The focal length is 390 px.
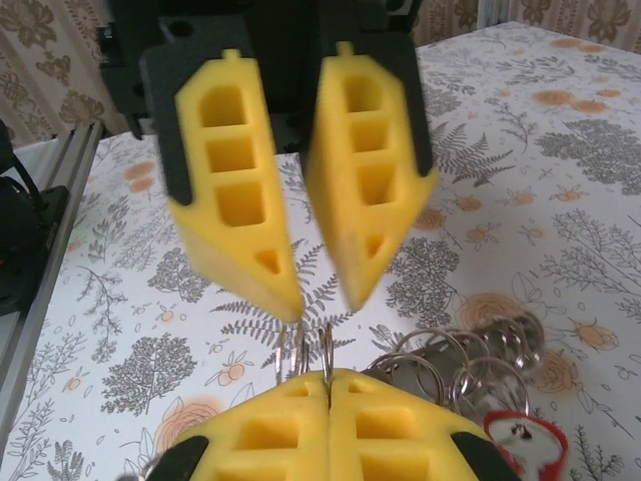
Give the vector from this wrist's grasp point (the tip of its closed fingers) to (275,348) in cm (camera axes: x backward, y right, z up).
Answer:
(-16.1, -3.2, -3.4)

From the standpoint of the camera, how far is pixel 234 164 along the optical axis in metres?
0.097

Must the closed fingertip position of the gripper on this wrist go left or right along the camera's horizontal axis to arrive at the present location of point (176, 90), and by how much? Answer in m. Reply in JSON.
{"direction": "left", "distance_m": 0.035}

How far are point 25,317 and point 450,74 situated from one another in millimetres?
560

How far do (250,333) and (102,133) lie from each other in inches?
20.77

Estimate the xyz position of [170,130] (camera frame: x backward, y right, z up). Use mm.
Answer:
(-89, -35, 25)

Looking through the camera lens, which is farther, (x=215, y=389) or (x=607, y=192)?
(x=607, y=192)

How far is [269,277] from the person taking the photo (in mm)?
89

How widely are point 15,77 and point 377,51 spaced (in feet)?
2.270

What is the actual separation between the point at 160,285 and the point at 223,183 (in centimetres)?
26.2

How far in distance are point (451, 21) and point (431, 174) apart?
76.9 cm

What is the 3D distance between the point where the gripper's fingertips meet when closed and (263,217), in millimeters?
45

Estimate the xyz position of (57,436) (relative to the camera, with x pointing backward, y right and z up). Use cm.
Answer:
(-23.6, -16.2, -12.0)

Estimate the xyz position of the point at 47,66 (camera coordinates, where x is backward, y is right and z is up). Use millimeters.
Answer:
(-577, -412, 259)

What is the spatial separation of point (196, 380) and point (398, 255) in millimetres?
167

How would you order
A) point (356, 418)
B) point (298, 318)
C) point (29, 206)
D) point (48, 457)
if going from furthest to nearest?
point (29, 206) > point (48, 457) > point (298, 318) > point (356, 418)

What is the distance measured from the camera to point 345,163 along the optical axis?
0.318 ft

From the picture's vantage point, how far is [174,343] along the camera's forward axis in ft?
0.897

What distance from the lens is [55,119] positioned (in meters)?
0.621

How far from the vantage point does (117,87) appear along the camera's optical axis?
0.118 m

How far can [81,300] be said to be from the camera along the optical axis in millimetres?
324

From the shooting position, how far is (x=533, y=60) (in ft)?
1.735

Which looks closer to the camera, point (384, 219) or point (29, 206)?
point (384, 219)

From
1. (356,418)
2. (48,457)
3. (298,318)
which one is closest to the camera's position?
(356,418)

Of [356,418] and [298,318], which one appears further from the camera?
[298,318]

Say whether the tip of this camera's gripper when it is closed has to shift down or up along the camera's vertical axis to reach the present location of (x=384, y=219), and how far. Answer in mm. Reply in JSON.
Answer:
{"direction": "up", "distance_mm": 41}

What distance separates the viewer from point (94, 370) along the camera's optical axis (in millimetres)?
268
